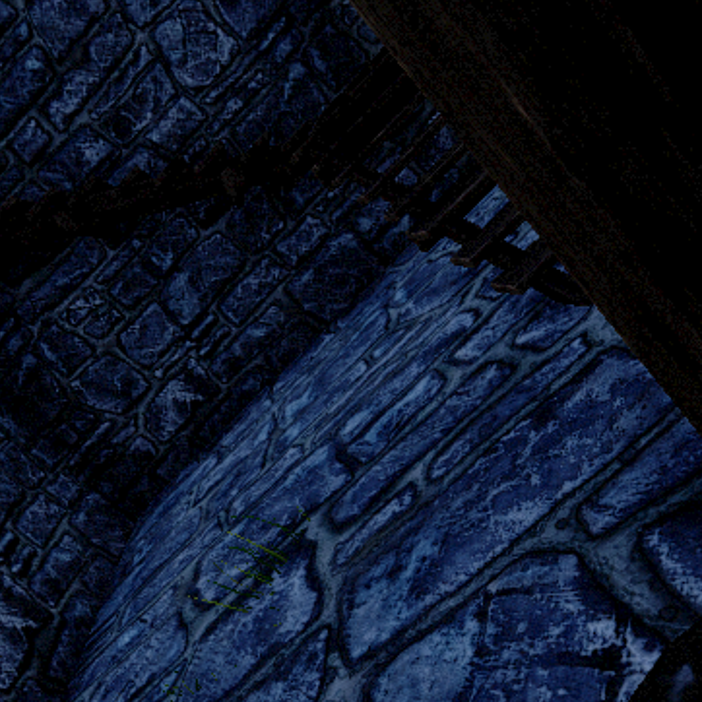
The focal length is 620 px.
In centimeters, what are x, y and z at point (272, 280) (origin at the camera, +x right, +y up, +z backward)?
(-100, 84, -780)

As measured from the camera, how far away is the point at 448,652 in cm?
197

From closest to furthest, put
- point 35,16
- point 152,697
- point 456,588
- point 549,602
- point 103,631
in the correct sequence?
point 549,602 < point 456,588 < point 152,697 < point 103,631 < point 35,16

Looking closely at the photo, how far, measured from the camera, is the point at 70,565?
5.77m

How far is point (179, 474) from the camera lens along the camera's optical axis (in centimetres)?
788

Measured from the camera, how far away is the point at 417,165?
25.9 ft

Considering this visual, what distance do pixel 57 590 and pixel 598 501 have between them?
16.7 ft

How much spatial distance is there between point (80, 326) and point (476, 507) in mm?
6349

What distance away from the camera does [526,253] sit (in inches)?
143

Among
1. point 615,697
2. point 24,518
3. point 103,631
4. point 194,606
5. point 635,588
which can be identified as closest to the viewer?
point 615,697

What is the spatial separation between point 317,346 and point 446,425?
14.3ft

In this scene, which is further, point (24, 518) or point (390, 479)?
point (24, 518)

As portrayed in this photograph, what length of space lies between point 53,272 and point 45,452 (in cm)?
219

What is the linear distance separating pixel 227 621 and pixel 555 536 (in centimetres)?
208

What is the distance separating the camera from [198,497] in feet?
20.0

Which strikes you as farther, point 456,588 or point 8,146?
point 8,146

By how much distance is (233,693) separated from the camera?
2.68 metres

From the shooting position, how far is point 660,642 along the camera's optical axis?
153cm

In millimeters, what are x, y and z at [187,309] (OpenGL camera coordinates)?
(-2057, 492, -7668)

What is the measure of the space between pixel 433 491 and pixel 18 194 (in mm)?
6543

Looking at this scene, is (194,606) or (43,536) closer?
(194,606)

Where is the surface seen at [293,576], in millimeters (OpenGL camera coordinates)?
(-308, -1216, -3184)

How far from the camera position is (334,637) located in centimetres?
248
